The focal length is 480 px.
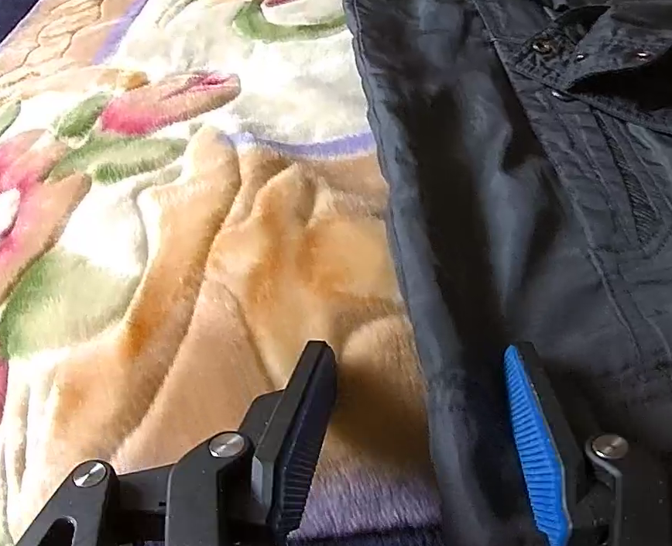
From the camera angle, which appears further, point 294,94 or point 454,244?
point 294,94

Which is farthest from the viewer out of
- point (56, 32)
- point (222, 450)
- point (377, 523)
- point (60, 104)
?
point (56, 32)

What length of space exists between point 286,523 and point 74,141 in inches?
9.06

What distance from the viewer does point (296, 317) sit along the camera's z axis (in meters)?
0.137

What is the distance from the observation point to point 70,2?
0.368 meters

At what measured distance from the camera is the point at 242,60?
26.7cm

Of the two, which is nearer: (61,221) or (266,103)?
(61,221)

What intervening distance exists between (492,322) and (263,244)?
0.249 feet

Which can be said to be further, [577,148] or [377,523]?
[577,148]

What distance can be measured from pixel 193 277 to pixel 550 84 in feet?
0.637

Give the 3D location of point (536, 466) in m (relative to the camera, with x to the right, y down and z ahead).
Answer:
(0.035, 0.036, 0.076)

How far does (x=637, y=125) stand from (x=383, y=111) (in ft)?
0.417

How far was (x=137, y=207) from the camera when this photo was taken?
17.8cm

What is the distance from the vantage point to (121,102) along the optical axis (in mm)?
243

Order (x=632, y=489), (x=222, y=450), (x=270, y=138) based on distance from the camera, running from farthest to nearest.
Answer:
(x=270, y=138), (x=222, y=450), (x=632, y=489)

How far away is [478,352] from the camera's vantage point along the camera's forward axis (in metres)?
0.119

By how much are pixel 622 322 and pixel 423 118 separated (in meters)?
0.114

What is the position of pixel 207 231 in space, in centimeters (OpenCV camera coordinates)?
(-4.5, -1.4, 16.2)

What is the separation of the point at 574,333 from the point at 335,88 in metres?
0.175

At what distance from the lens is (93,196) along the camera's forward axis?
0.189 m

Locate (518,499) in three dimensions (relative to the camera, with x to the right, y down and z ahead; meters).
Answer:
(0.038, 0.051, 0.092)

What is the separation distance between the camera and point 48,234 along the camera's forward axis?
17.9 centimetres

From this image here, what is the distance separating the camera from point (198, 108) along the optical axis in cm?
23.0
